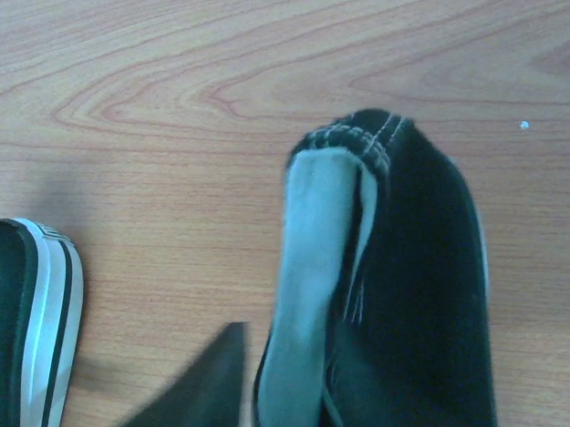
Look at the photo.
Input: which one is more distant the spot at (150, 13) or the spot at (402, 29)
Output: The spot at (150, 13) is farther.
Input: depth of the spot at (69, 402)
Answer in cm.
Output: Roughly 17.1 centimeters.
Input: what depth is the spot at (258, 324) at
Answer in cm.
Output: Looks like 15.1 centimeters.
Input: Check whether the spot at (158, 15) lies at a greater depth than the spot at (206, 295). Answer yes or no.
Output: yes
Input: What's the distance between the spot at (69, 402) and the spot at (206, 295)? Answer in cm.
Output: Around 8.9 centimeters.
Input: what is distance of the spot at (488, 93) to the camera
Answer in cm.
Output: I'd say 13.9 centimeters.
